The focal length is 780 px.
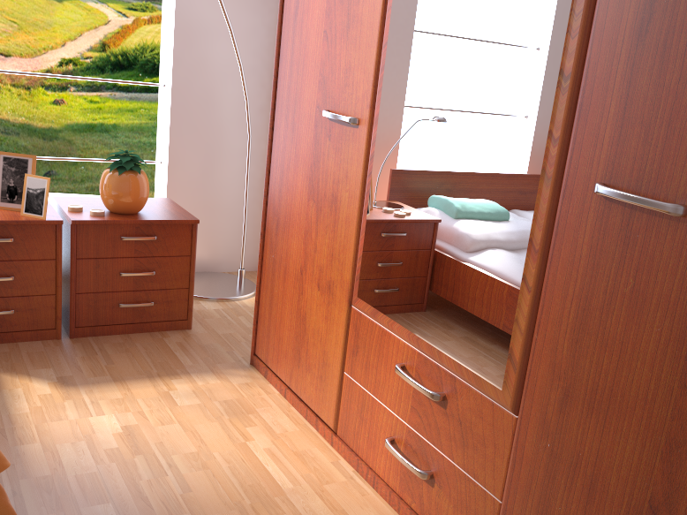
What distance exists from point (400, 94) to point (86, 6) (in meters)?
3.72

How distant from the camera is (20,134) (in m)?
5.03

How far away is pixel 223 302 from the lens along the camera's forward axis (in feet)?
10.9

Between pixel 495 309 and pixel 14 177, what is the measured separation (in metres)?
1.84

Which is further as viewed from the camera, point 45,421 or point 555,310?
point 45,421

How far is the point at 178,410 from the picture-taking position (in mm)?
2329

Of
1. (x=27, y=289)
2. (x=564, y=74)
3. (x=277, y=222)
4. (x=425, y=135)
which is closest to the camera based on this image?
(x=564, y=74)

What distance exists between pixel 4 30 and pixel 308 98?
3.35 metres

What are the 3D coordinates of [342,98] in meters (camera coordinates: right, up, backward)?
(0.00, 0.42, -2.10)

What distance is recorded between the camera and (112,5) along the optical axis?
498 centimetres

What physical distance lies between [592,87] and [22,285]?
2030 mm

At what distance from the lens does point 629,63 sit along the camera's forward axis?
4.14ft

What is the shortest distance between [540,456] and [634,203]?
526mm

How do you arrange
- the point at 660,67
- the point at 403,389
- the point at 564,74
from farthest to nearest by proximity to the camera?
the point at 403,389 > the point at 564,74 > the point at 660,67

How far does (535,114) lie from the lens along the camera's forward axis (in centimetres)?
145

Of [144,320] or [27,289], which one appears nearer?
[27,289]

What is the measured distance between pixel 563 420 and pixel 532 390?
0.30ft

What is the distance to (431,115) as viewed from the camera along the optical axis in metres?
1.74

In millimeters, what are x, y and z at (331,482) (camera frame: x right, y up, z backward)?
(-31, -586, -2021)

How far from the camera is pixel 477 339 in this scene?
5.29 ft

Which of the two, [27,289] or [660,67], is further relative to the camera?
[27,289]

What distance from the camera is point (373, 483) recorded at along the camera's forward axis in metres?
2.01

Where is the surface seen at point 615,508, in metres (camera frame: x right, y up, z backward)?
(0.46, -0.43, -1.30)
